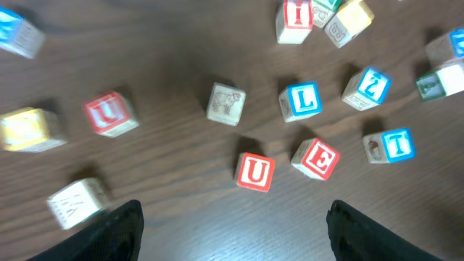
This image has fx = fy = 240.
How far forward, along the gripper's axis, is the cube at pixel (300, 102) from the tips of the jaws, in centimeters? 14.8 cm
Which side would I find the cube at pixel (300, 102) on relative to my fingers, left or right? Right
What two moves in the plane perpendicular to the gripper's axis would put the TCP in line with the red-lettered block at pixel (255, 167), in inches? 0.8 in right; 2.1 in down
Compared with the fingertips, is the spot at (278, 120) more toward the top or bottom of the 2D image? Top
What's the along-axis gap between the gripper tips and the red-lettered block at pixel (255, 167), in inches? 4.3 in
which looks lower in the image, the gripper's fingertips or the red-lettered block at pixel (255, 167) The gripper's fingertips
